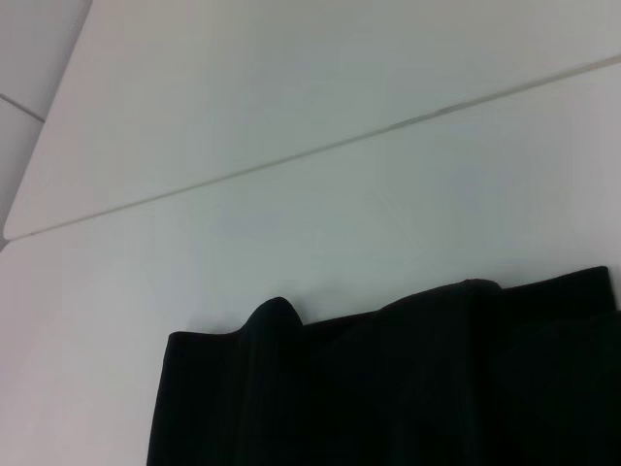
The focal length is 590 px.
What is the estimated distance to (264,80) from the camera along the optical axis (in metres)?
0.491

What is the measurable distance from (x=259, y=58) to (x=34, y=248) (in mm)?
335

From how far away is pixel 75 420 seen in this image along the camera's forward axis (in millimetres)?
458

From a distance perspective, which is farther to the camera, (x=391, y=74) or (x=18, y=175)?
(x=18, y=175)

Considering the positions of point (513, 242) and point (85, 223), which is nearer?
point (513, 242)

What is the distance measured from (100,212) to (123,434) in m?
0.247

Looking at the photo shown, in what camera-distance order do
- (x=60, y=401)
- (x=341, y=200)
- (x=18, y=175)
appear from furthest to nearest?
(x=18, y=175)
(x=60, y=401)
(x=341, y=200)

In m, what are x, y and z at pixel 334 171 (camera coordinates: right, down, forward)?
(0.012, -0.042, 0.388)

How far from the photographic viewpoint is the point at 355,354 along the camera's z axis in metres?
0.302

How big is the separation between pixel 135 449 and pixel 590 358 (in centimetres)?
29.7

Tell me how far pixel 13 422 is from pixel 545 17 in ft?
1.705

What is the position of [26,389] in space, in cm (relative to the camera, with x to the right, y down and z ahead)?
(-25.7, 13.8, 52.7)

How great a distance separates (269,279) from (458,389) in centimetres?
16.3

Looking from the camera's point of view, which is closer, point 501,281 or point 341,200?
point 501,281

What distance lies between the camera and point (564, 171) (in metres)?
0.283

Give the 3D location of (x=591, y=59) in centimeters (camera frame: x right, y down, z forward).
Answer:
(13.9, -8.8, 30.0)

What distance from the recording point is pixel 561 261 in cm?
26.6

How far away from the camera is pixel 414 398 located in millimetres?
270

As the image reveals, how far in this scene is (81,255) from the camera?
566mm

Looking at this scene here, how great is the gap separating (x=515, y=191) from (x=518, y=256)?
1.41 inches

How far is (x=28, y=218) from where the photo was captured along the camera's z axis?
2.265 ft

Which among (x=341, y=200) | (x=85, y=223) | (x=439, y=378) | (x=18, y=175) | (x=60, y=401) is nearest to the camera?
(x=439, y=378)

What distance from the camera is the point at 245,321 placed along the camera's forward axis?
353 millimetres
